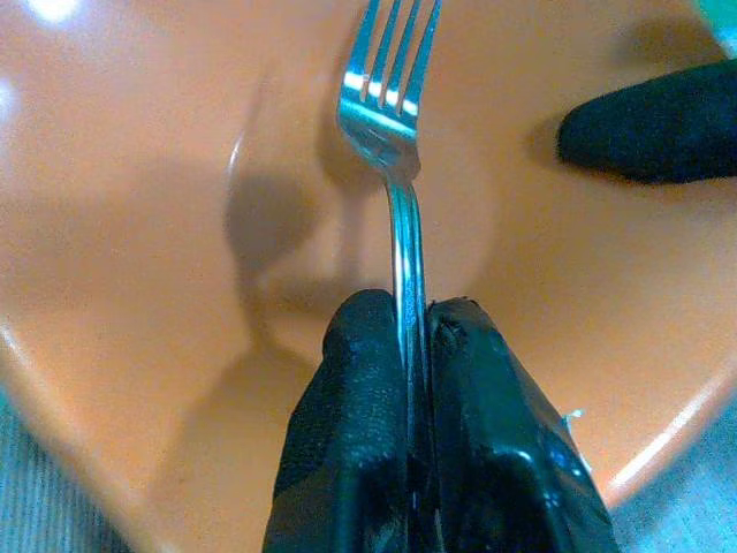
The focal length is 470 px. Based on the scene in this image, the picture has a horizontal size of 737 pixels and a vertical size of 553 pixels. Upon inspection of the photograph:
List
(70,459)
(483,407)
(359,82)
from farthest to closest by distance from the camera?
(359,82)
(70,459)
(483,407)

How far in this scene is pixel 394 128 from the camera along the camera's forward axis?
12.3 cm

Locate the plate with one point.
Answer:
(174, 230)

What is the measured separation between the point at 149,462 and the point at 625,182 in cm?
14.3

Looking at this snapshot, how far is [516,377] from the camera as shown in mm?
68

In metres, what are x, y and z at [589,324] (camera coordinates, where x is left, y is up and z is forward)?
(-0.057, -0.012, 0.123)

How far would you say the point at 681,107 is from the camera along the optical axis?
0.12m

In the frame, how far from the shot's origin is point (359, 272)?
136 mm

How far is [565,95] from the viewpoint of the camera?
0.494 ft

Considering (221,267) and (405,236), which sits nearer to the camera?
(405,236)

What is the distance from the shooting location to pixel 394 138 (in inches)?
4.83

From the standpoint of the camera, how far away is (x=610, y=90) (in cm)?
14.7

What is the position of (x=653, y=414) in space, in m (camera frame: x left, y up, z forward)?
(-0.064, -0.031, 0.105)

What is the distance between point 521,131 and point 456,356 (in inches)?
4.27

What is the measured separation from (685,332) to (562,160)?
6.3cm

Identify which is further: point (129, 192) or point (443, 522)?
point (129, 192)

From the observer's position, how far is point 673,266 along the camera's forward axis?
12.1cm
